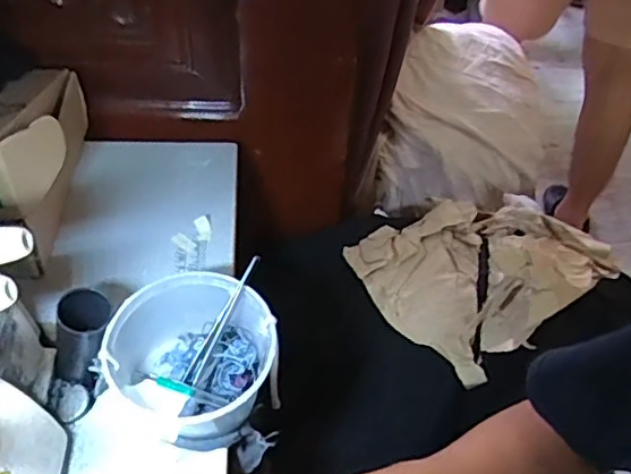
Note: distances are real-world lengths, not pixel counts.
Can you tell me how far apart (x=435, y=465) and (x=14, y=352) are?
283mm

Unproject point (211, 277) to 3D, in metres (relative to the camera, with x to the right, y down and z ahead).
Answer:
(-0.078, 0.030, 0.477)

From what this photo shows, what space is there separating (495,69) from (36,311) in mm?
812

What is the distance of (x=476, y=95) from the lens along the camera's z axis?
1.005 meters

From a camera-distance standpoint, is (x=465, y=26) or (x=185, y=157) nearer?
(x=185, y=157)

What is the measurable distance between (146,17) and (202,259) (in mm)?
231

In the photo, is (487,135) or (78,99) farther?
(487,135)

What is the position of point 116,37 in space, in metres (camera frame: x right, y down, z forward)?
(-0.189, -0.188, 0.605)

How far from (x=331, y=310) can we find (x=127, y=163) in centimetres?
27.2

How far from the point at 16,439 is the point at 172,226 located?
25.6cm

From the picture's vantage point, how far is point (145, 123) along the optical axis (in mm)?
669

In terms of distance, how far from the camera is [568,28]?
6.207 feet

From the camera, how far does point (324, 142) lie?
0.692 metres

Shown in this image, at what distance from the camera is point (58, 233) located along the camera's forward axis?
0.583 metres

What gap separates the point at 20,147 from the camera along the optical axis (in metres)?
0.478

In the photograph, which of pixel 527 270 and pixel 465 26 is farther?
pixel 465 26

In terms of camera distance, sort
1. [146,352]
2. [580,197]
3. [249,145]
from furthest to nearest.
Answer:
[580,197] > [249,145] > [146,352]

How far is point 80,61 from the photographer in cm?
61.7

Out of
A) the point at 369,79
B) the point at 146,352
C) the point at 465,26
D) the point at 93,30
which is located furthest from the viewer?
the point at 465,26

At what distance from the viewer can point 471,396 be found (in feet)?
2.020

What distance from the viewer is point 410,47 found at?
1023 mm

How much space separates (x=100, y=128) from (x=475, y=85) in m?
0.608

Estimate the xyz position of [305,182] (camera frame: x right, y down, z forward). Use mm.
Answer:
(-11, -62, 717)
